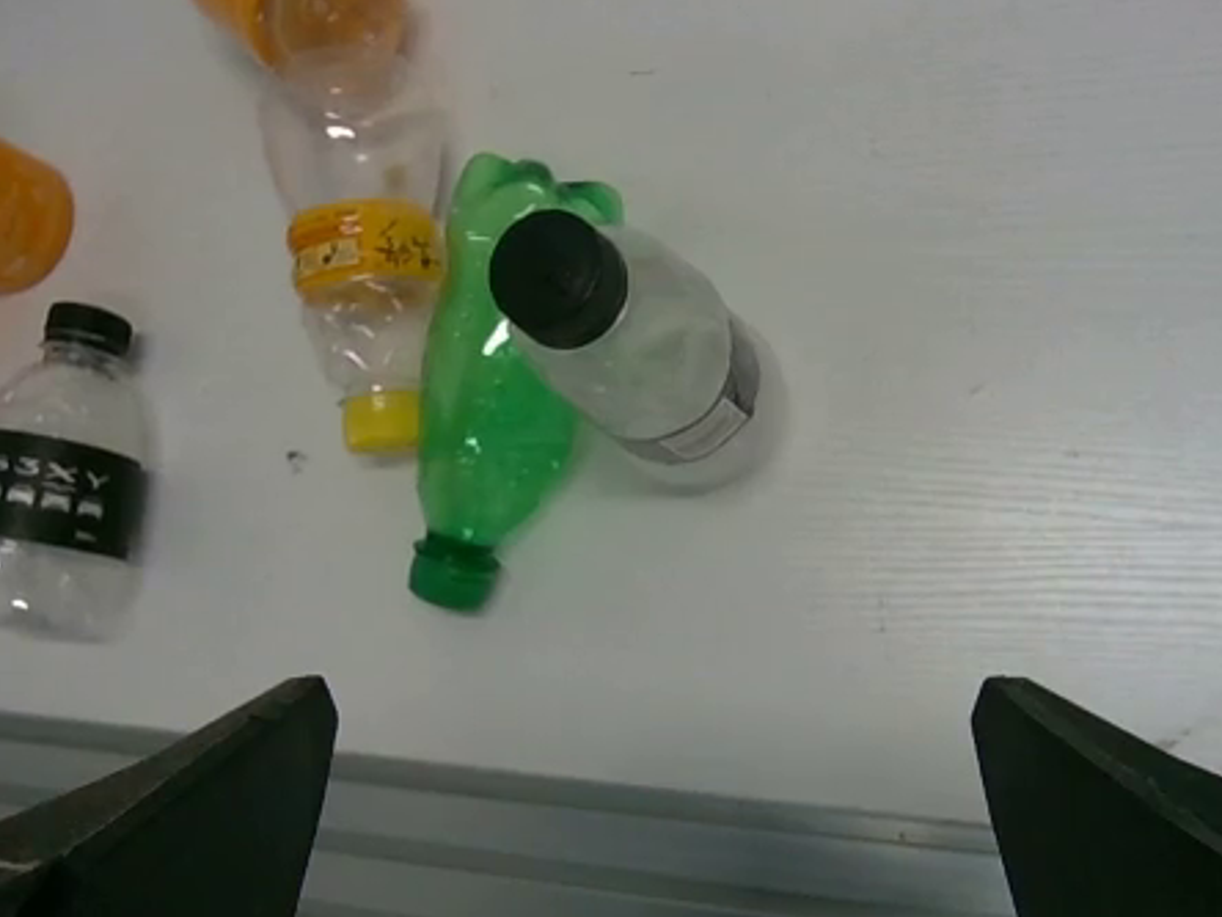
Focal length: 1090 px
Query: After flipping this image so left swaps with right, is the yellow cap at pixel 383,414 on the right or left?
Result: Right.
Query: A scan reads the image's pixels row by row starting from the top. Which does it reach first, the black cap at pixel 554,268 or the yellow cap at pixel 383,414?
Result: The black cap.
